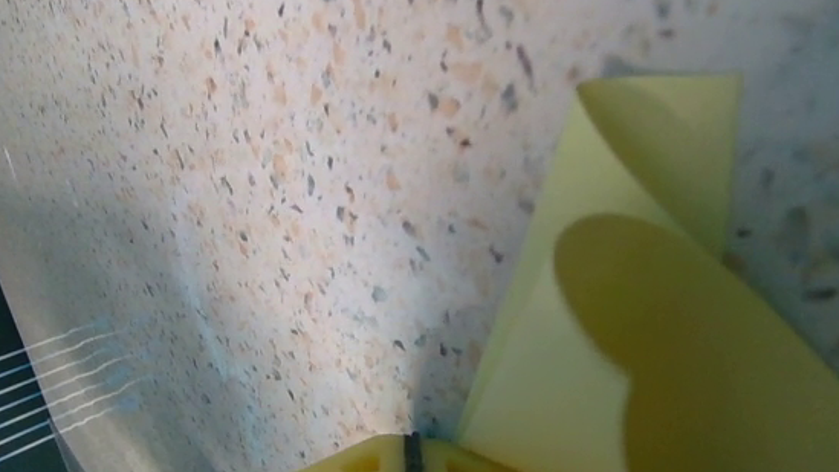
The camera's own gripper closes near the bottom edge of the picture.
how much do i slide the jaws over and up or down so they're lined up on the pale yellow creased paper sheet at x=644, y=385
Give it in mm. Right: 21 millimeters, then up: 34 millimeters
